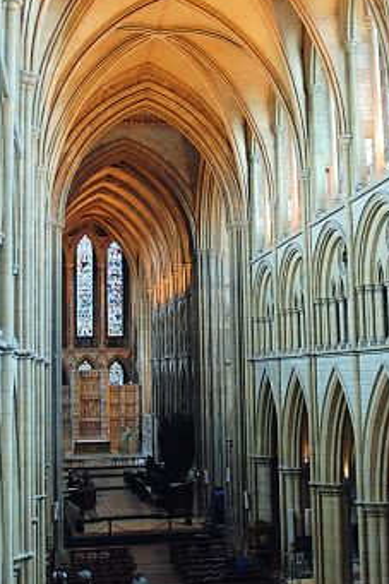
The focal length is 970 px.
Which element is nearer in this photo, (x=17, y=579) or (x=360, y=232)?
(x=17, y=579)

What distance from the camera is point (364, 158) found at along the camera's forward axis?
24.5m

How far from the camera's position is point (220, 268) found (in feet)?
152

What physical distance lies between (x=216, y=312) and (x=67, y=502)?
11.6 metres

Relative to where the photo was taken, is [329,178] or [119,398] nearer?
[329,178]

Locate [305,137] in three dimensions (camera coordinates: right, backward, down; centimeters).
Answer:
(330, -2846, -456)

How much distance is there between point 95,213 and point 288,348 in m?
36.5

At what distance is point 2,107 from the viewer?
13345mm

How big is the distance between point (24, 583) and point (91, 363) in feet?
173

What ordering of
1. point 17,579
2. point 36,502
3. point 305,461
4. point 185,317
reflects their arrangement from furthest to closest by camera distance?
1. point 185,317
2. point 305,461
3. point 36,502
4. point 17,579

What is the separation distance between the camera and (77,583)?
3236 centimetres

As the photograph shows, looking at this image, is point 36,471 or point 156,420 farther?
point 156,420

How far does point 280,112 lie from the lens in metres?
32.3

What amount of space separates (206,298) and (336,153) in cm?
2052

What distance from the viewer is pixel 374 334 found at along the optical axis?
23.3 meters

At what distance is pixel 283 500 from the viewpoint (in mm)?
32198

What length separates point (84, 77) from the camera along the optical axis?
3283cm

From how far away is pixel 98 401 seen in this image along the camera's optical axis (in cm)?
6906

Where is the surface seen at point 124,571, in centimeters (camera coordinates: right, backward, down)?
(-229, -3232, 912)

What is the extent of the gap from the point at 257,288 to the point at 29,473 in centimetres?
1857

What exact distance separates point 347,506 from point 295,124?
11.1 metres

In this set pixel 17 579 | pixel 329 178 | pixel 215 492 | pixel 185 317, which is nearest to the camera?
pixel 17 579

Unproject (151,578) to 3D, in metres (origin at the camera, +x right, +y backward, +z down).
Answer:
(-1.47, -34.24, 9.90)
